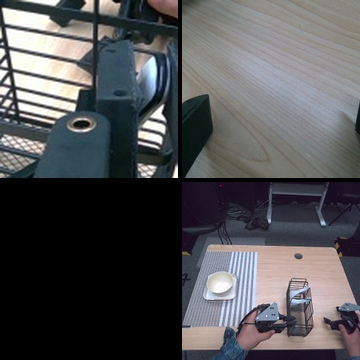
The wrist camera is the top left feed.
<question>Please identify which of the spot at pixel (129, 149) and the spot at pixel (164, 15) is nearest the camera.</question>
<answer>spot at pixel (129, 149)</answer>
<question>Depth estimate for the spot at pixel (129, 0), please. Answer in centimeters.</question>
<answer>30.7</answer>
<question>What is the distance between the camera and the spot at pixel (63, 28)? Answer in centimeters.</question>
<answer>41.3</answer>
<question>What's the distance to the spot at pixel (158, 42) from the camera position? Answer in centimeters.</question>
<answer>38.2</answer>
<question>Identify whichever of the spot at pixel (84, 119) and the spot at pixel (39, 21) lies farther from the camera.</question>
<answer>spot at pixel (39, 21)</answer>
